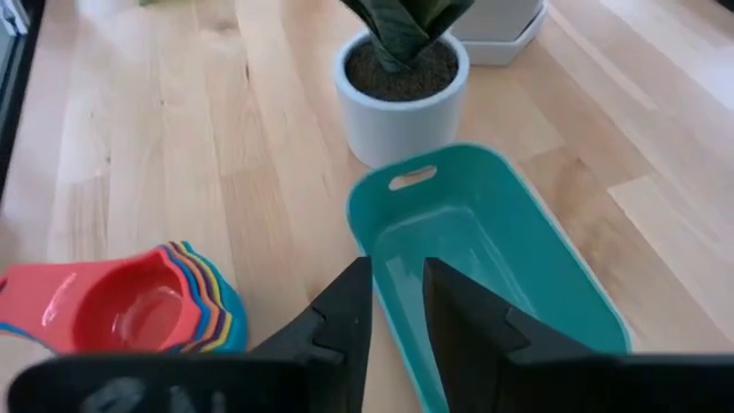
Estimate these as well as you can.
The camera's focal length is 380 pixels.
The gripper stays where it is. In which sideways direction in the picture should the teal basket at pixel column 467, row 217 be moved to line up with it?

Left.

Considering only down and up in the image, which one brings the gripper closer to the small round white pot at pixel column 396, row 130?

Up.

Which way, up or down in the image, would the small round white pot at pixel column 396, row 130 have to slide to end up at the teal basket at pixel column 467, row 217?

Down.

